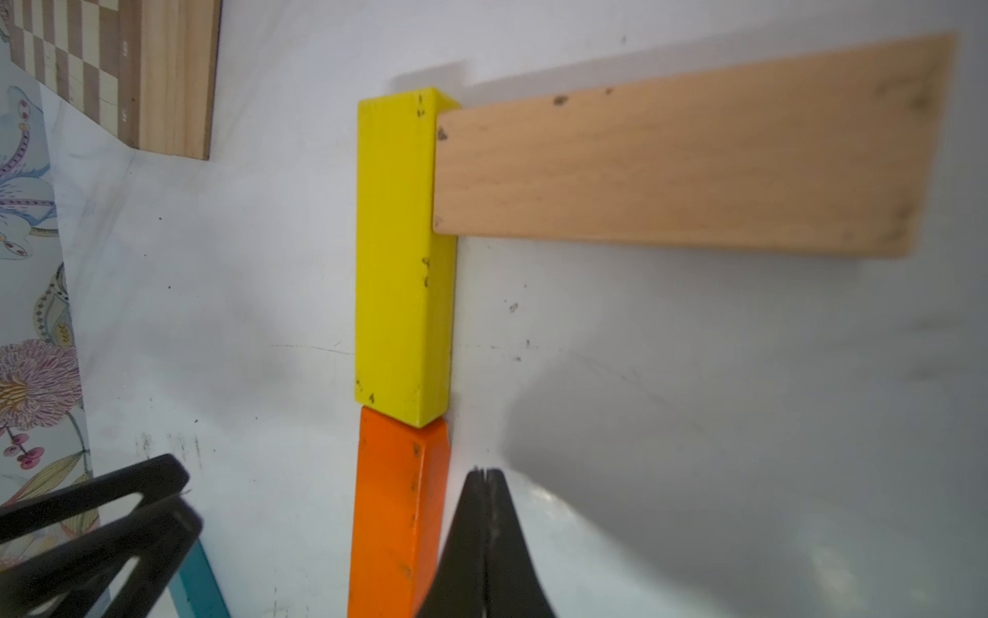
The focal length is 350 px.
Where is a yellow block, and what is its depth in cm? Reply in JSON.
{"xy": [406, 258], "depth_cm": 9.6}
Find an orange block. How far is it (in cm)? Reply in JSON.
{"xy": [403, 456], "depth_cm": 10.4}
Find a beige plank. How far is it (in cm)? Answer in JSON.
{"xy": [780, 155], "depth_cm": 5.7}
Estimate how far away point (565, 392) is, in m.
0.09
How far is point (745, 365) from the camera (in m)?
0.07
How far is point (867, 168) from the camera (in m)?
0.05
